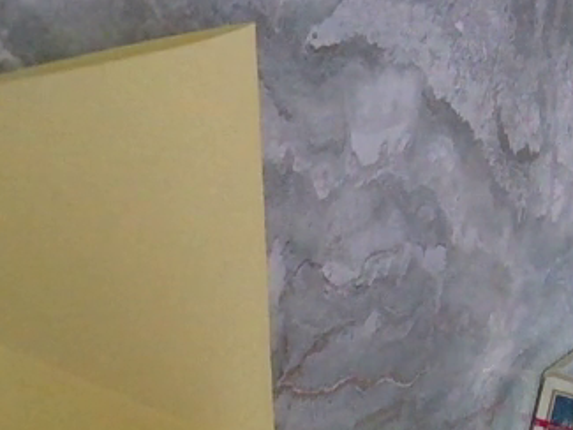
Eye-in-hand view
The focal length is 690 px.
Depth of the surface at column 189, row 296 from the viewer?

8.2 cm

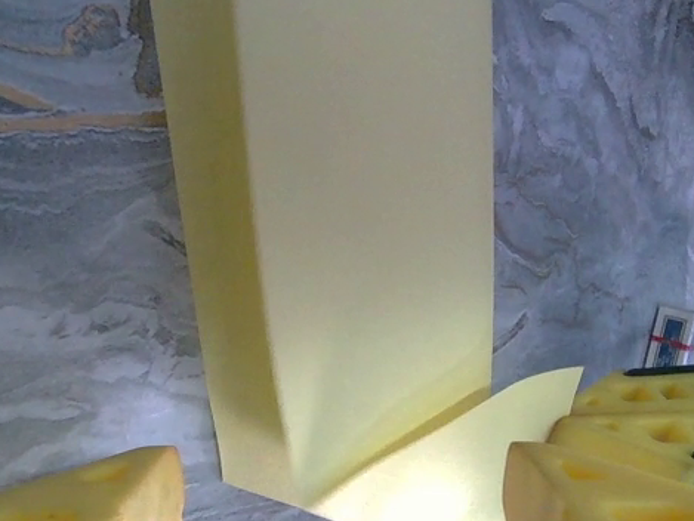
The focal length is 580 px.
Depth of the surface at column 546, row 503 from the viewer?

7.6 cm

